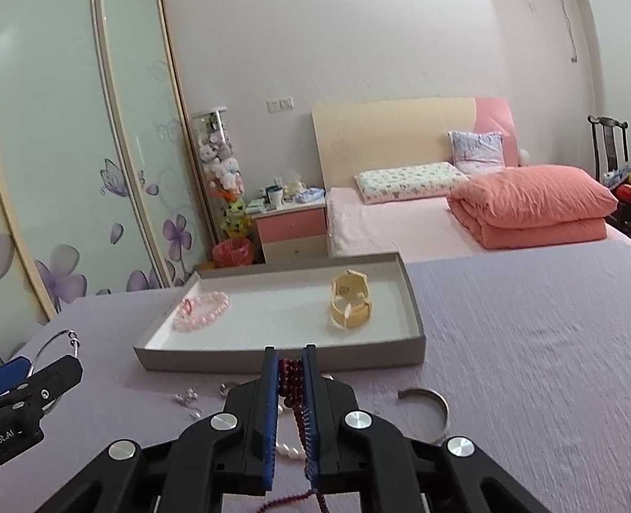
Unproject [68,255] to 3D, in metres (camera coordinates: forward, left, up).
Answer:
(0.961, 0.890, 0.014)

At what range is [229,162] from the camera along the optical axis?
2.048 m

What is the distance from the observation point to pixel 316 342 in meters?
0.357

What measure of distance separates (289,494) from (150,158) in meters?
1.805

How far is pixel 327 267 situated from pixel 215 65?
6.871ft

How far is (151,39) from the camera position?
1.609m

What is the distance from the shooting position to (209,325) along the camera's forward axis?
1.365 feet

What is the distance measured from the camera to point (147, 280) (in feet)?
4.885

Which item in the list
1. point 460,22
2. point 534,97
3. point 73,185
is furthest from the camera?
point 534,97

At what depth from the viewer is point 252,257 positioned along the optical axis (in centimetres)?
206.9

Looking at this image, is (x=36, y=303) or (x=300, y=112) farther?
(x=300, y=112)

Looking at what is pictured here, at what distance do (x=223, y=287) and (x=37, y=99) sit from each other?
1.107 meters

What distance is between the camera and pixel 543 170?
1136 millimetres

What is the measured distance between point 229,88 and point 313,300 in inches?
81.32

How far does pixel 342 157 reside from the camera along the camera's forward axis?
213.0 cm

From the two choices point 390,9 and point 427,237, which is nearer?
point 427,237

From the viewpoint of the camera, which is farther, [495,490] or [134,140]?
[134,140]

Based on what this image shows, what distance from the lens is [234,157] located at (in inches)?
81.28

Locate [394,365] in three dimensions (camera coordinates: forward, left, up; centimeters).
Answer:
(30.2, -7.7, -10.3)

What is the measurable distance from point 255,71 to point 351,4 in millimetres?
828

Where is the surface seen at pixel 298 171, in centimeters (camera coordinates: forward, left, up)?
(224.0, 11.0, 58.7)

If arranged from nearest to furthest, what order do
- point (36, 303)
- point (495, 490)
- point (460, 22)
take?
point (495, 490) → point (36, 303) → point (460, 22)

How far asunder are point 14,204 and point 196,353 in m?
0.946
